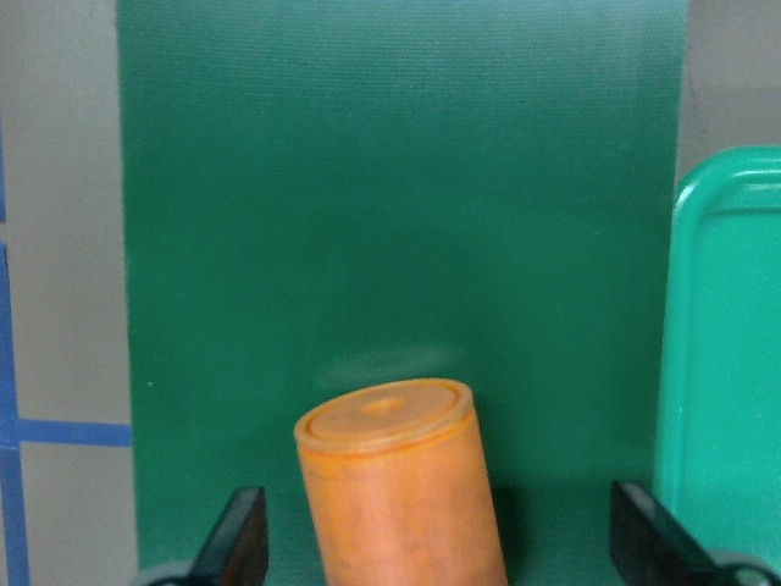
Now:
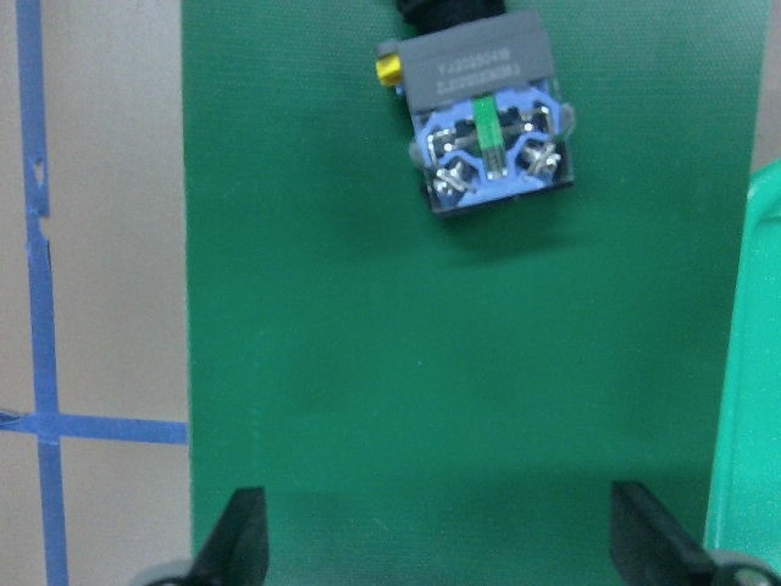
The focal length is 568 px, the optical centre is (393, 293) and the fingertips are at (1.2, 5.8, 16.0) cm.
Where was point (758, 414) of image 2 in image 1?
[712, 405]
